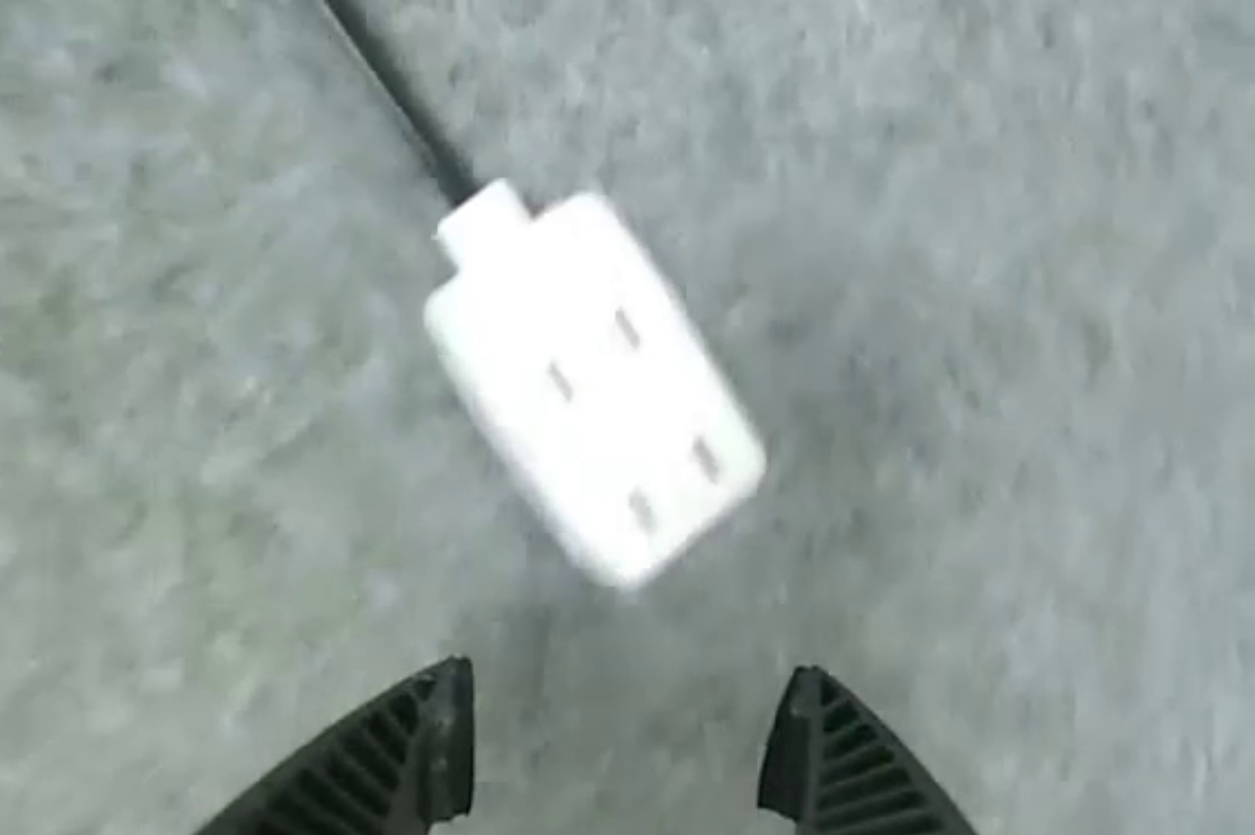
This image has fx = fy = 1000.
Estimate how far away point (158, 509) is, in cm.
14.0
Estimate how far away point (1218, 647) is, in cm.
22.1
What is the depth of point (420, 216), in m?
0.150
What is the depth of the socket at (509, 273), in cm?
14.9
